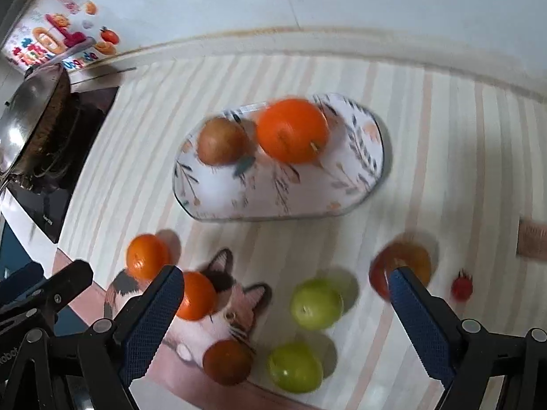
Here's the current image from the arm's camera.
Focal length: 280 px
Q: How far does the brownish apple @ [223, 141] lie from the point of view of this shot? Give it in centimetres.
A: About 31.4 centimetres.
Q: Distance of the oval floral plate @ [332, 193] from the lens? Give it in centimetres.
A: Close to 31.2 centimetres.
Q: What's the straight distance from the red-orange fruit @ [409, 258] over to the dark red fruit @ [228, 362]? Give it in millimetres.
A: About 210 millimetres apart.
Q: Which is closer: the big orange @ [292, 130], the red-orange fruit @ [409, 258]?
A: The red-orange fruit, I think.
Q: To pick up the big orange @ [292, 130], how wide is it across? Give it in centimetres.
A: It measures about 8.0 centimetres.
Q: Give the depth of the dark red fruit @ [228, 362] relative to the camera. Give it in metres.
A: Approximately 0.243 metres.
